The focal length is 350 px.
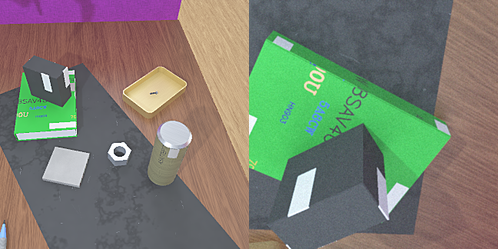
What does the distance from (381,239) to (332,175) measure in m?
0.183

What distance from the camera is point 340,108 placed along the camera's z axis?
29.4cm

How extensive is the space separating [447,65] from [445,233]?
202mm

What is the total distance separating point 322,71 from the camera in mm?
278

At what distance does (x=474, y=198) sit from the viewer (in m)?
0.380

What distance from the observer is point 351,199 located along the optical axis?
236mm

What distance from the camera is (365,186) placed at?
23.2 centimetres

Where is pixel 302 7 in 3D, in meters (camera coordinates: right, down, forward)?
(-0.056, -0.093, 0.278)

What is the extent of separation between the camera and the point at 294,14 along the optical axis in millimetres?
281

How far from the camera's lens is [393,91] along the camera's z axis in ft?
1.035

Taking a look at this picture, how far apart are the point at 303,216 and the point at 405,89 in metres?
0.142

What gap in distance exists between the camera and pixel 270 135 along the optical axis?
30.5cm

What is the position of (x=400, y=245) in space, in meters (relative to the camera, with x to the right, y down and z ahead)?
(0.031, 0.142, 0.413)

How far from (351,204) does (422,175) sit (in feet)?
0.462

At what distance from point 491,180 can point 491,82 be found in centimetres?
11.2

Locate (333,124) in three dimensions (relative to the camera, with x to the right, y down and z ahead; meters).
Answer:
(-0.034, 0.000, 0.301)

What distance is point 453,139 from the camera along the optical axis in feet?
1.124
